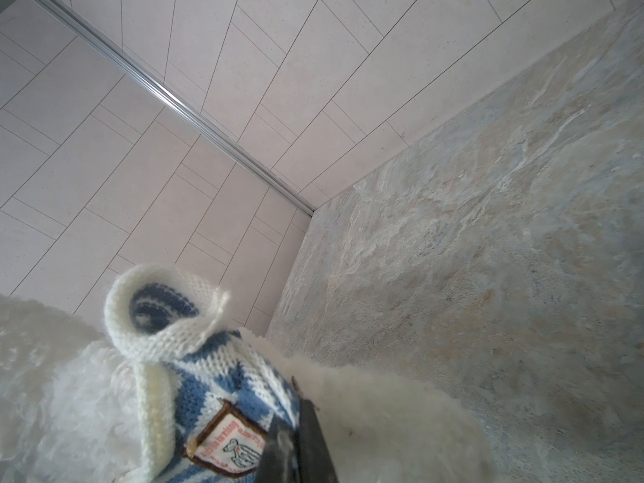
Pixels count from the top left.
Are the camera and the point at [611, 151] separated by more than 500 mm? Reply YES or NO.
NO
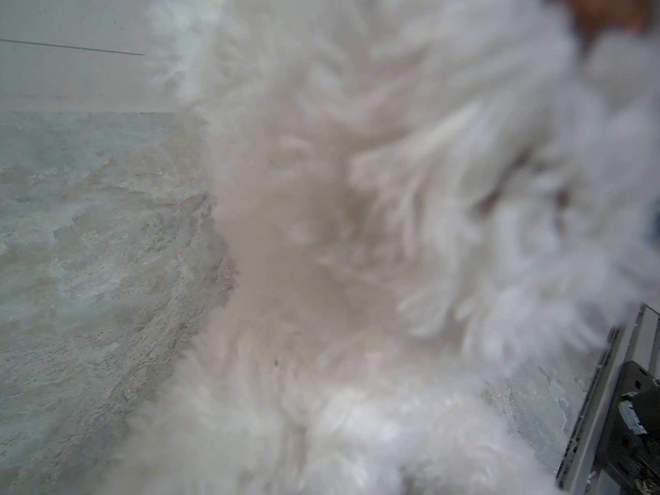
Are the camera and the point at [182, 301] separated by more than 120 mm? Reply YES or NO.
YES
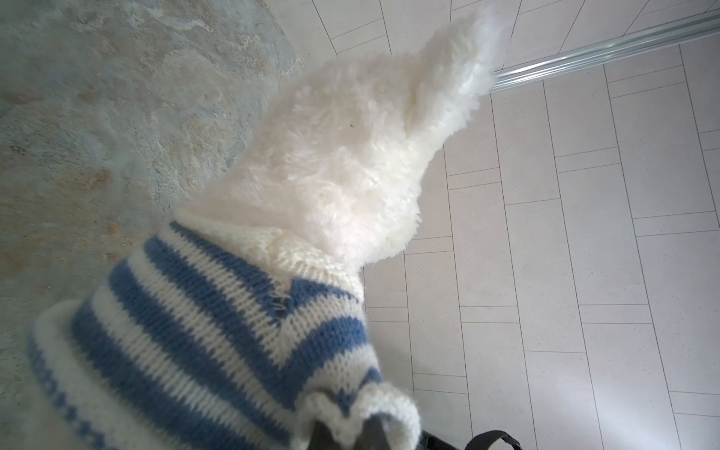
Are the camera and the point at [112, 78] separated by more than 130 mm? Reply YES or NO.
YES
